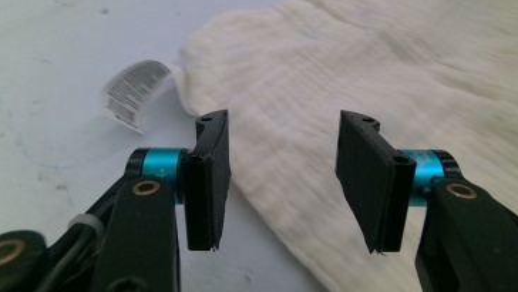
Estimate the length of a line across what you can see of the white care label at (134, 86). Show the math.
True span ~ 3.9 cm
Edges: (118, 121), (146, 61)
Apparent span = sqrt((146 - 118)**2 + (121 - 61)**2) = 66 px
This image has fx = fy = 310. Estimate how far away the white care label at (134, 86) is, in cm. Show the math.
Distance from the camera = focal length * true span / apparent span = 310 * 3.9 / 66 = 18.3 cm
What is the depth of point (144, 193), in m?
0.067
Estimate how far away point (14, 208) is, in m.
0.154
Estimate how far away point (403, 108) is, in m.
0.182
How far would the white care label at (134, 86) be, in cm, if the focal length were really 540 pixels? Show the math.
Distance from the camera = focal length * true span / apparent span = 540 * 3.9 / 66 = 31.9 cm
